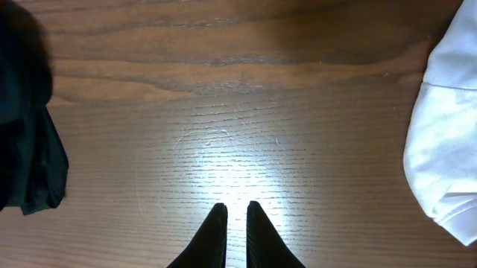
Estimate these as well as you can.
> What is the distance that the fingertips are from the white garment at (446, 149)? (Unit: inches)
5.7
